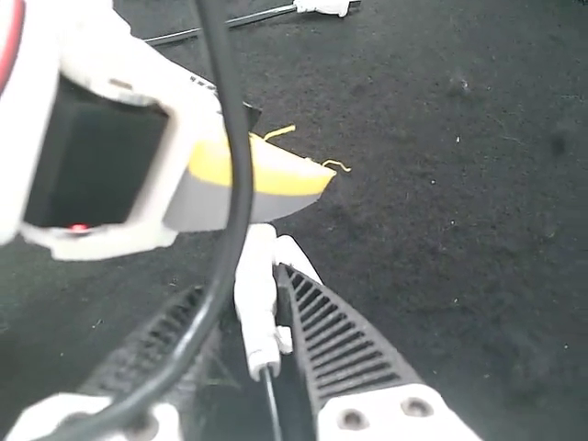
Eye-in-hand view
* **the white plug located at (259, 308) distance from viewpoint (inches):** 4.6
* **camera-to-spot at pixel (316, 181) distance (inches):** 5.1
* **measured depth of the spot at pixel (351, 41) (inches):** 12.0
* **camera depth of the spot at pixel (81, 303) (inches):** 8.1
